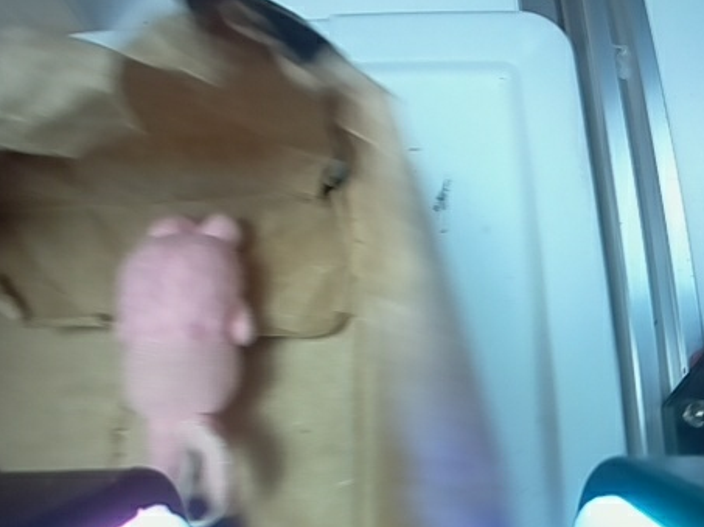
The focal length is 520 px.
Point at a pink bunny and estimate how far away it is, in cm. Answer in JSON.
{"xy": [182, 313], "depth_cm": 15.8}
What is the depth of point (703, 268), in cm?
20.9
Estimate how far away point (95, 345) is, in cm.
19.4
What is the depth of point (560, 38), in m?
0.210
